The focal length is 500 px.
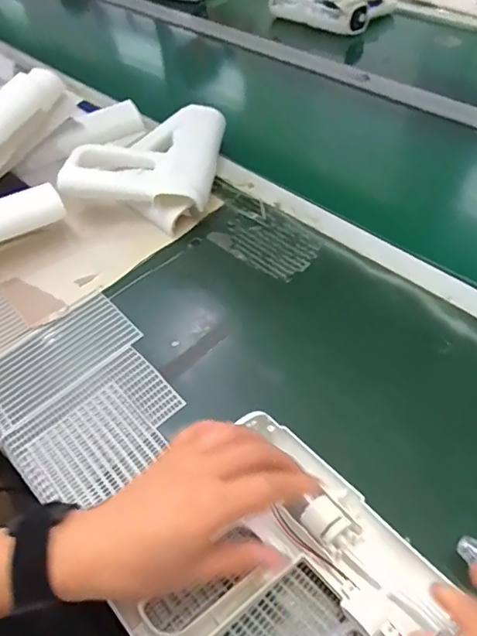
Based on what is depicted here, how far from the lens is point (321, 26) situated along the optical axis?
1.022 m

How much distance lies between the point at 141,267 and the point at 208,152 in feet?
0.614

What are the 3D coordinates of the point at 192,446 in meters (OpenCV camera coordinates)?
(-0.030, 0.083, 0.327)

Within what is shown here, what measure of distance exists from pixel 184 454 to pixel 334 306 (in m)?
0.266

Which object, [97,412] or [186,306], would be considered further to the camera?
[186,306]

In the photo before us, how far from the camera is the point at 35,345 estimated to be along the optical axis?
54.2 cm

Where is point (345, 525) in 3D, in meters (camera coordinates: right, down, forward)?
(0.076, 0.148, 0.360)

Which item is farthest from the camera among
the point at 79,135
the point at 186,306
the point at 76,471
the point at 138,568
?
the point at 79,135

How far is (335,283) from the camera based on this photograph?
55.1cm

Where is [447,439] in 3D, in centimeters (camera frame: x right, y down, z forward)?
(19.2, 11.2, 46.6)

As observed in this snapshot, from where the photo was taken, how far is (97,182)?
631 millimetres

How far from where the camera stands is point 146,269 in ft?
1.955

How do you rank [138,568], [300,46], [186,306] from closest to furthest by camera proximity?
1. [138,568]
2. [186,306]
3. [300,46]

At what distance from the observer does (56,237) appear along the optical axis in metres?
0.680

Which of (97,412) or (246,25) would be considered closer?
(97,412)

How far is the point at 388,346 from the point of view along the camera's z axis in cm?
50.0

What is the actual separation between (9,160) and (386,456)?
1.989ft

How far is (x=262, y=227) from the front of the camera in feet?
2.045

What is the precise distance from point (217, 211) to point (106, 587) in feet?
1.528

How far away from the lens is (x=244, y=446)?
1.041 ft

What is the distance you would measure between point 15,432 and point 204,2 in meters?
1.127

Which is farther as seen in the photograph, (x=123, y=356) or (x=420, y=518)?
(x=123, y=356)

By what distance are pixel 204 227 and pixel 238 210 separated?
0.050 m
